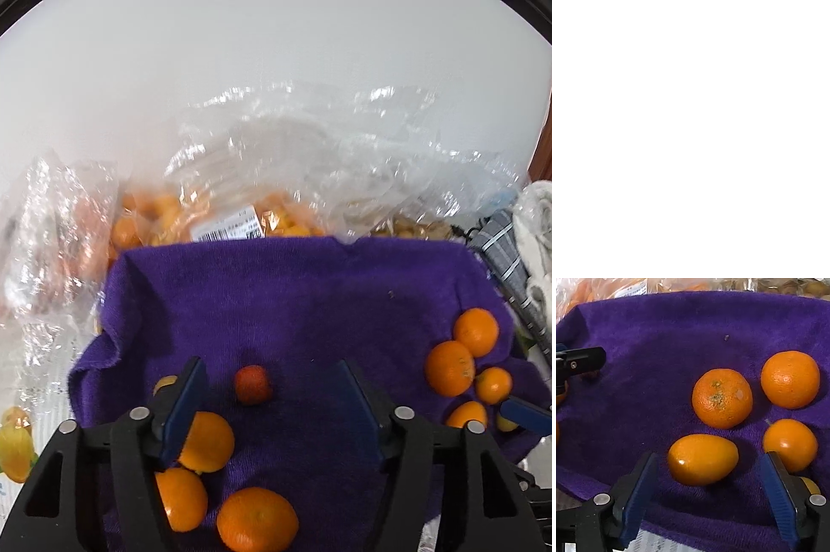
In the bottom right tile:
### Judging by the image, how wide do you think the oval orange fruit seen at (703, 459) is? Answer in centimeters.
4.1

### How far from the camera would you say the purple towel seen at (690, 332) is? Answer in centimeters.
22.8

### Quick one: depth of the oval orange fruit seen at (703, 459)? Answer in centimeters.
11.9

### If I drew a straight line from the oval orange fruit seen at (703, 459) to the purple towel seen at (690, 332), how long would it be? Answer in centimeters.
15.0

